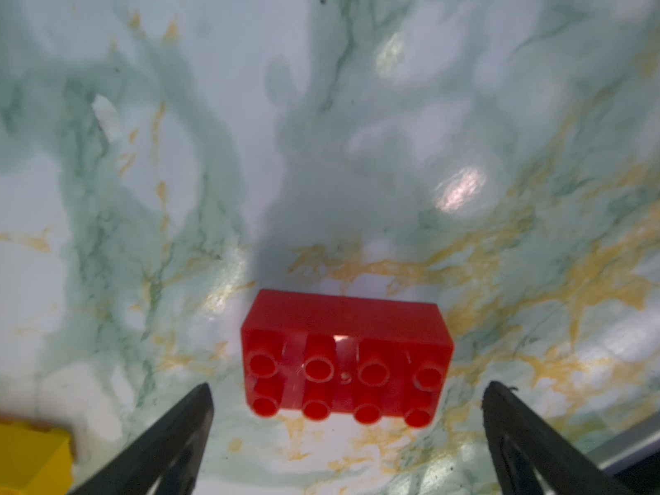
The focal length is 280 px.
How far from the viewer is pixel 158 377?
0.389ft

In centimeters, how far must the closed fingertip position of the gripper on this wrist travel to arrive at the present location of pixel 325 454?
5.8

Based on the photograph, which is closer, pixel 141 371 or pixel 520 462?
pixel 520 462

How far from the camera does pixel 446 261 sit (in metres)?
0.090

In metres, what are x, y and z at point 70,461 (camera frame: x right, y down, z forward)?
(-0.119, 0.092, 0.137)

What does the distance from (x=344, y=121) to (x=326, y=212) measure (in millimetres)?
25

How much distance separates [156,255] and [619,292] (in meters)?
0.158

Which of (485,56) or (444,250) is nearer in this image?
(485,56)

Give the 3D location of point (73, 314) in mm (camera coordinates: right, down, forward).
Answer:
(-94, 23, 108)

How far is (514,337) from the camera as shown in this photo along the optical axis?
0.100 metres

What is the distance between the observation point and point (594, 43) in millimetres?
64

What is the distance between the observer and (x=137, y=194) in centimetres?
8.8

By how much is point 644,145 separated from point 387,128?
7.2cm

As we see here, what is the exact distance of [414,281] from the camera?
0.306 ft

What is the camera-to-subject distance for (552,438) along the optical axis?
6.9cm

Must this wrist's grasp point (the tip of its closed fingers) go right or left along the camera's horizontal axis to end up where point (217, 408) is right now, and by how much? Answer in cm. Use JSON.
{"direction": "left", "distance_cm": 5.3}

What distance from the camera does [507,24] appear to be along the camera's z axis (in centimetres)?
6.4

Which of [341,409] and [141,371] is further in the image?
[141,371]

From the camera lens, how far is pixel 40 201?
91 millimetres

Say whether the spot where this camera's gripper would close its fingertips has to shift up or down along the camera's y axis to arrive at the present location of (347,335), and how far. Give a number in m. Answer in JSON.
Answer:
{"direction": "up", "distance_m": 0.025}

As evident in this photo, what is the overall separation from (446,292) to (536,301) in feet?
0.104

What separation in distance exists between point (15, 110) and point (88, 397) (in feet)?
0.350

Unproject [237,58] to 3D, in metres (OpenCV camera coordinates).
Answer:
(-0.023, -0.045, 0.071)

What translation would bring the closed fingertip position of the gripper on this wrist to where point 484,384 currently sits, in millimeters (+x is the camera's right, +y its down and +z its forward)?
(58, 3, 15)
